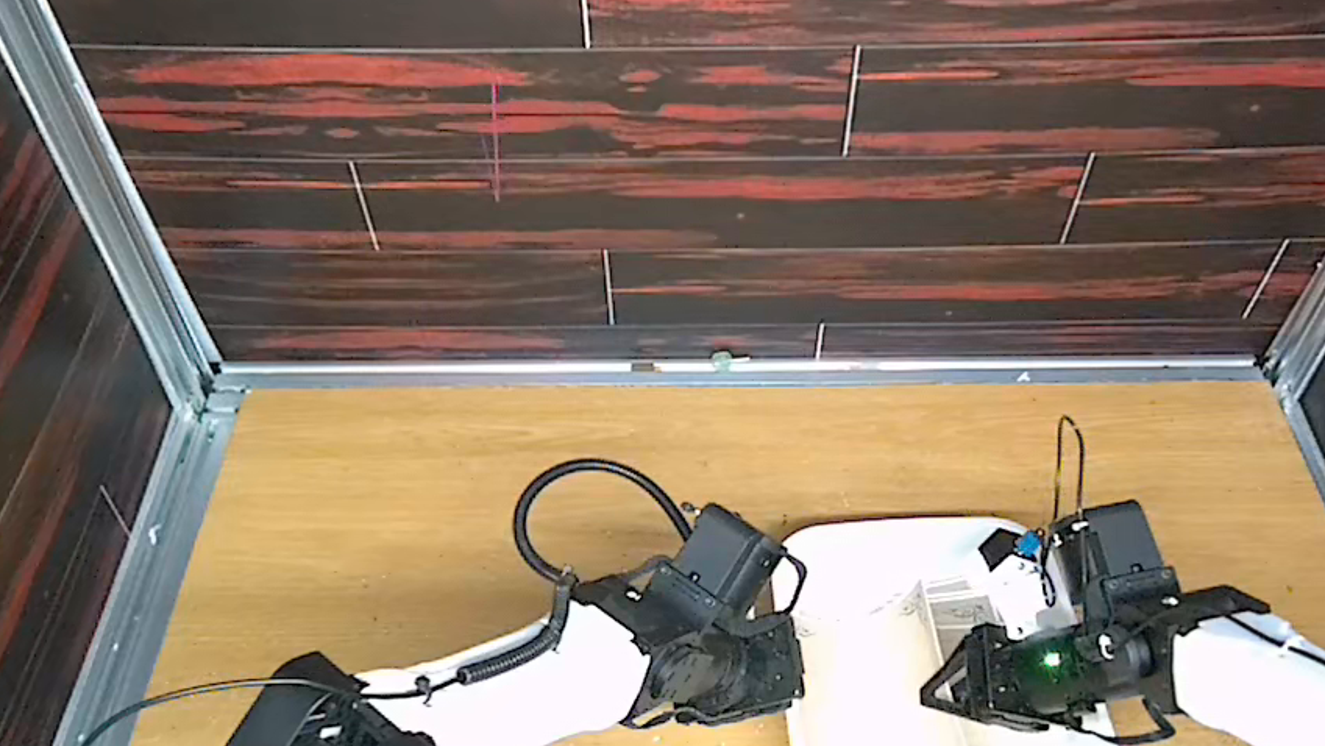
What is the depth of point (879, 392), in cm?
121.9
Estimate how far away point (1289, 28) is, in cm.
95.0
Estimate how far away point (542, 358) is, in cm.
126.8
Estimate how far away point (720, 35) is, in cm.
94.4
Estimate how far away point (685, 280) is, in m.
1.17
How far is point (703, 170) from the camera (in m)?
1.07
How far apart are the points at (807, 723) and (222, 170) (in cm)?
72.7
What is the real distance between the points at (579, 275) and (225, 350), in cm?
42.1
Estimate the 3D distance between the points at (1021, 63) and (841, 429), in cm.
38.1
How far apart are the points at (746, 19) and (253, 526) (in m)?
0.66
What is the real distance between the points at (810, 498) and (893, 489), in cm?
8.7
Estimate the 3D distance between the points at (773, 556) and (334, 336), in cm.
66.8
